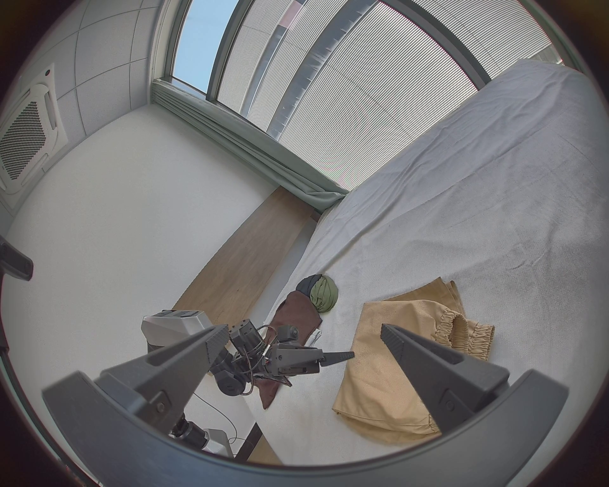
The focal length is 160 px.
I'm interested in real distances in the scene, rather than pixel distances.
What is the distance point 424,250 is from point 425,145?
0.66 meters

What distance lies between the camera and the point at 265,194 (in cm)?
138.1

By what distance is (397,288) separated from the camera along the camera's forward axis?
337mm

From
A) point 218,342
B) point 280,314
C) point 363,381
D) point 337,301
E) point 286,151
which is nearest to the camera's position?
point 218,342

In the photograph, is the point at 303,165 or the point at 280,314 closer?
the point at 280,314

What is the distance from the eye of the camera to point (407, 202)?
0.50 m

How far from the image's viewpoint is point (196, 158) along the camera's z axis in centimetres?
118.3

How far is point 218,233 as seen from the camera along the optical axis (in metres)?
1.06

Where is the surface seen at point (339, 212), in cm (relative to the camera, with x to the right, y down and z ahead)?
(24.7, -21.8, 112.6)

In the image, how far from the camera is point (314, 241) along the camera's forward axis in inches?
45.78

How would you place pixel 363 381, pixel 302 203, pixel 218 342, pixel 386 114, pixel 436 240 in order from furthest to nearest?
pixel 302 203 → pixel 386 114 → pixel 436 240 → pixel 363 381 → pixel 218 342

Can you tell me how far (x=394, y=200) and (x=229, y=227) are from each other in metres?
1.04

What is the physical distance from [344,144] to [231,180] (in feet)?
3.13

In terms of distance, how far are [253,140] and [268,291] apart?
118.8 centimetres

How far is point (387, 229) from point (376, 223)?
0.294 ft

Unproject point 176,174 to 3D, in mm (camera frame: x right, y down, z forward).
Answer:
(-1016, -556, 1052)

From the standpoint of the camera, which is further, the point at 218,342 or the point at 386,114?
the point at 386,114

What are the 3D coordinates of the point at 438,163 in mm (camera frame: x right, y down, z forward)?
(496, -297, 463)

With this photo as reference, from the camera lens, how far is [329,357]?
25.8 cm

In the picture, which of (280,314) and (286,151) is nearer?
(280,314)

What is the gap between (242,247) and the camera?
108.5 centimetres

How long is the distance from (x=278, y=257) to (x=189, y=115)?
166.0 cm

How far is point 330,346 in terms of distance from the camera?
39.6cm
